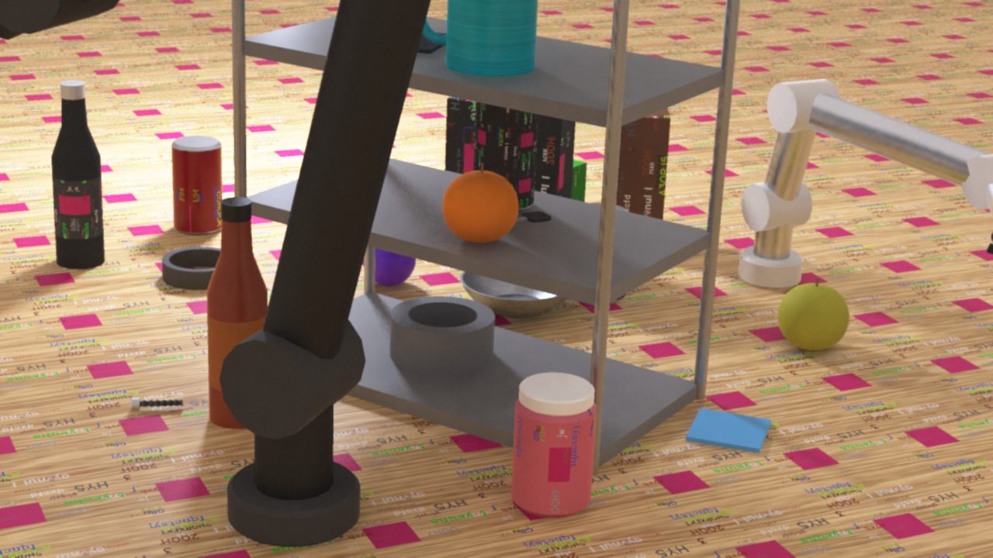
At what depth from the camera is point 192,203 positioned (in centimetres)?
227.4

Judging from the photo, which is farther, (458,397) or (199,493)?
(458,397)

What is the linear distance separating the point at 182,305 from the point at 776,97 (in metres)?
0.76

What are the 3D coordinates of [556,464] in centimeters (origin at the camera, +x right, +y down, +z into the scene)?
(5.4, 16.8, 155.9)

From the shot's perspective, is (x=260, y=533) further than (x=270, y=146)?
No

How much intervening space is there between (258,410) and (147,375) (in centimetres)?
40.8

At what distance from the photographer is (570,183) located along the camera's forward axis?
2.24 meters

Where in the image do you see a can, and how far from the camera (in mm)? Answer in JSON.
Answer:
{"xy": [197, 184], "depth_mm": 2265}

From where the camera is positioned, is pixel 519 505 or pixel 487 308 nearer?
pixel 519 505

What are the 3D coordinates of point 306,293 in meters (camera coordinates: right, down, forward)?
(-0.159, 0.012, 1.446)

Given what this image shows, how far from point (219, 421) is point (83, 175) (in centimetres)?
51.7

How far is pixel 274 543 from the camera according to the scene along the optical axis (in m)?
1.51

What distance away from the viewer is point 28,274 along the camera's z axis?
6.984 ft

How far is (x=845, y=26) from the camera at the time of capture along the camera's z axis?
3.79 meters

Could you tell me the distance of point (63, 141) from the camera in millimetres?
2108

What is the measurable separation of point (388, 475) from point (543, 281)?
0.781ft

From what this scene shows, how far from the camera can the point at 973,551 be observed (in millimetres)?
1555

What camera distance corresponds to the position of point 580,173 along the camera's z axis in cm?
239.8
